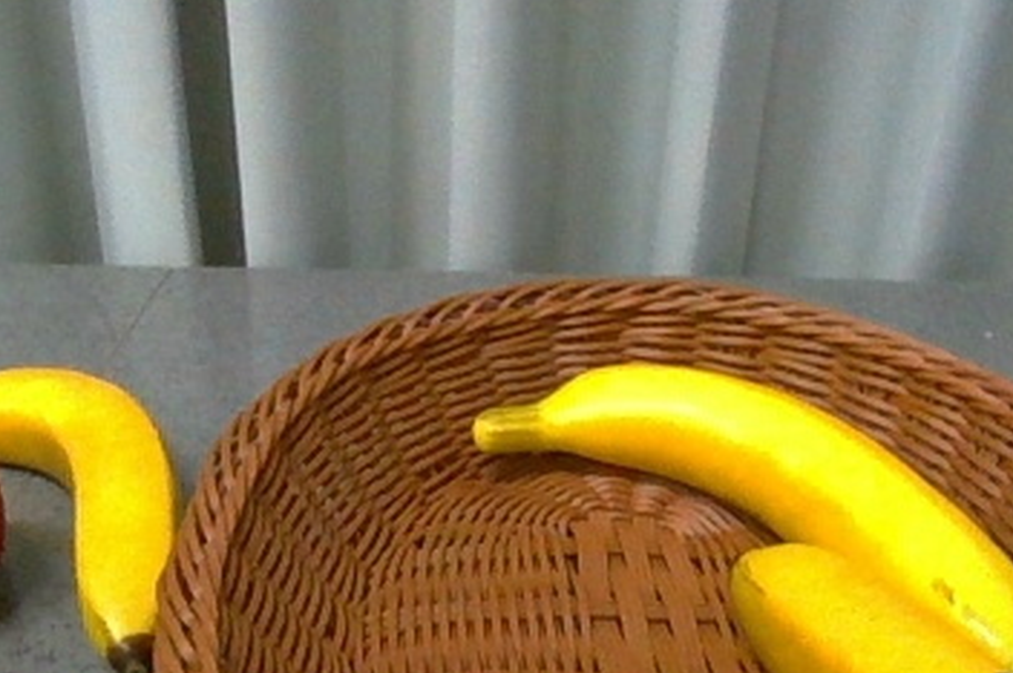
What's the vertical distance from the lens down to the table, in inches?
around 9in
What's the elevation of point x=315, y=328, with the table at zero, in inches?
around 0in
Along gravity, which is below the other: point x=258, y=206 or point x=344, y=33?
point x=258, y=206
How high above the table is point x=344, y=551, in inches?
around 1in
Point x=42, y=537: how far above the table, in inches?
around 0in
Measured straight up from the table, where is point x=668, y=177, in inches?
around 2in
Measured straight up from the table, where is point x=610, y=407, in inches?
around 2in
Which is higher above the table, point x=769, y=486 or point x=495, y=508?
point x=769, y=486
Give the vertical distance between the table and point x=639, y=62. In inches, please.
around 4in
